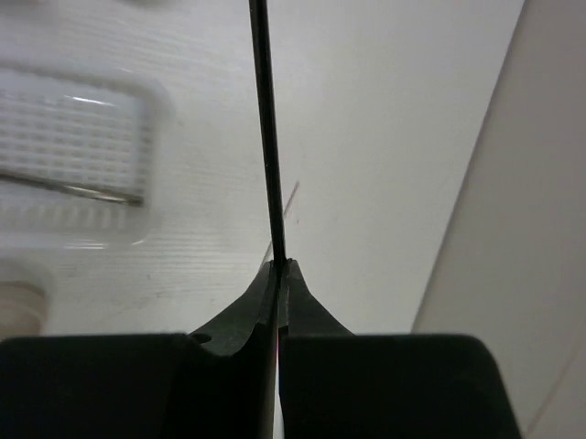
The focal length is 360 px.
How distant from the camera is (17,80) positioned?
0.204 metres

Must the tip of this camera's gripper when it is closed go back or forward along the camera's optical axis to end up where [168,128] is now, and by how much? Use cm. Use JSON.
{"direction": "forward", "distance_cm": 9.5}

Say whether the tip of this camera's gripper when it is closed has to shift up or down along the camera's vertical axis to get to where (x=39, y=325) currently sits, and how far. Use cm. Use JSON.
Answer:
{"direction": "down", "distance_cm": 5.3}

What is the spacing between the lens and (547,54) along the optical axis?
315 mm

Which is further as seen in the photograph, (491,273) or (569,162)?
(491,273)

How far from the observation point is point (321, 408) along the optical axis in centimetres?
3.0

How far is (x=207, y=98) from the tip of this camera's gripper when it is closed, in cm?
15.3

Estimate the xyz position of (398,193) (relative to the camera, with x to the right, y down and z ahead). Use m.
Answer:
(0.097, -0.027, 0.337)

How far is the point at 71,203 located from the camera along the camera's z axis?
0.237 meters

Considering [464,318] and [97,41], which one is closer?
[97,41]

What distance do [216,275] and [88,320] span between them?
10.1 cm

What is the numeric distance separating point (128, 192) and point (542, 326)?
0.356 m

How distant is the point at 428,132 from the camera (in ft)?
1.065

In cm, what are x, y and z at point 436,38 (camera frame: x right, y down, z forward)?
(11.6, -15.1, 29.5)

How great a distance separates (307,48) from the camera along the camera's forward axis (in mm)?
259

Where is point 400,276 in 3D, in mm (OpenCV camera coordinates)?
(110, 57, 378)

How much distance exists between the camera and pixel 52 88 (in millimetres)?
211

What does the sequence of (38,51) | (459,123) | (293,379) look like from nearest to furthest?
(293,379), (38,51), (459,123)

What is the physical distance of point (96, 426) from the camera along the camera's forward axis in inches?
1.14

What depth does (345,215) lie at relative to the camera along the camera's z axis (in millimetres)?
324

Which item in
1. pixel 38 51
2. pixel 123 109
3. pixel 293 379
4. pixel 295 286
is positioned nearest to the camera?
pixel 293 379

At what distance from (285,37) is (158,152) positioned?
0.118m

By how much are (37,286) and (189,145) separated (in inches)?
5.67

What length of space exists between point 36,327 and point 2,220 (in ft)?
0.258

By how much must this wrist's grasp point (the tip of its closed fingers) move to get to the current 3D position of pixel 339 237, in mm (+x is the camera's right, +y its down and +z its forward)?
(46, -5, 181)

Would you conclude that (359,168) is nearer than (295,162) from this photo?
No

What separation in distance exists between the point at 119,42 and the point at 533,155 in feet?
1.124
